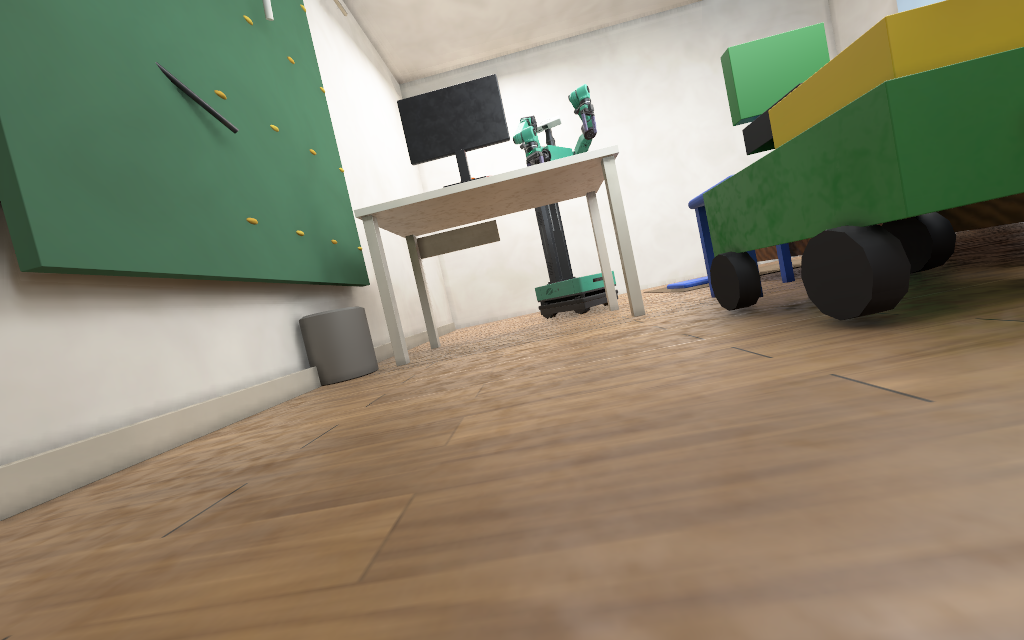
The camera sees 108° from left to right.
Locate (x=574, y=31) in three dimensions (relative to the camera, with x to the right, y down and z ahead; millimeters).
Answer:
(655, -3024, 3951)

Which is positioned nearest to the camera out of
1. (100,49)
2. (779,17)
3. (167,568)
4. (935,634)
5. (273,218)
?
(935,634)

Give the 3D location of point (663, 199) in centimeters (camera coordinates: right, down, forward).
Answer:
(163.4, -129.9, 406.5)

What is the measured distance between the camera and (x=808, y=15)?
3.84m

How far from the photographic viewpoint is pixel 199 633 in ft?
0.89

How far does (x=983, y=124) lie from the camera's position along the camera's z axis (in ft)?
1.94

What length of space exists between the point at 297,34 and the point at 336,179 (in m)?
0.75

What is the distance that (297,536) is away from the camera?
379mm

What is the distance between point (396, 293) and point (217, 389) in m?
1.69

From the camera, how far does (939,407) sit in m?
0.36

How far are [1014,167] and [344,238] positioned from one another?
2199 millimetres

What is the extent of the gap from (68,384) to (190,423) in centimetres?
26.1

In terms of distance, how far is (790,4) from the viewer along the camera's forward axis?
3.84m

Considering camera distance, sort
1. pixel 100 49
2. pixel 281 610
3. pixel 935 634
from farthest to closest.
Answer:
pixel 100 49, pixel 281 610, pixel 935 634

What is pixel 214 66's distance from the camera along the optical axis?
1.33 metres

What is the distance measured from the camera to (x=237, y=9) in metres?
1.52

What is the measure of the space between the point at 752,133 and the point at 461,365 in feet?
3.82

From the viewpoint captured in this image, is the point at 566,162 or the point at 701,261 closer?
the point at 566,162

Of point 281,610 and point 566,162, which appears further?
point 566,162

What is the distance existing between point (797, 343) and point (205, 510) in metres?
0.96

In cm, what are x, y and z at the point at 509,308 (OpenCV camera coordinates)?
(-2.8, -13.0, 427.0)

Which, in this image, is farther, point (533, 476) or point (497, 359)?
point (497, 359)

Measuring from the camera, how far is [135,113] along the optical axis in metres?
1.00
